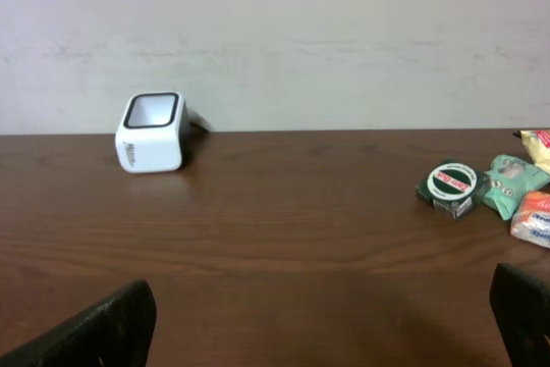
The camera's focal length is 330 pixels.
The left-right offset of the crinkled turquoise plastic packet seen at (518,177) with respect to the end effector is 25.4 centimetres to the right.
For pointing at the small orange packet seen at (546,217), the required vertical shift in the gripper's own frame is down.
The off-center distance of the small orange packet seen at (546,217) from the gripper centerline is 24.1 centimetres to the right.
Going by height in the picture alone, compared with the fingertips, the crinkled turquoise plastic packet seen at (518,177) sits higher.
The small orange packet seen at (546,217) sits 34.2 centimetres from the camera.
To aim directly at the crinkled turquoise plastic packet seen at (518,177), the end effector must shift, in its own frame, down.
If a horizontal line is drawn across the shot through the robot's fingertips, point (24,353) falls below it.
